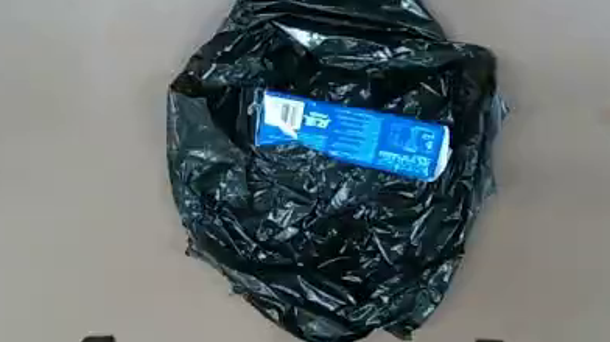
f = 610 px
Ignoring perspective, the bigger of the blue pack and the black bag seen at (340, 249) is the black bag.
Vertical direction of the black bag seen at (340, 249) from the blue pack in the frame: down
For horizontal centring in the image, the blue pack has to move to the left.
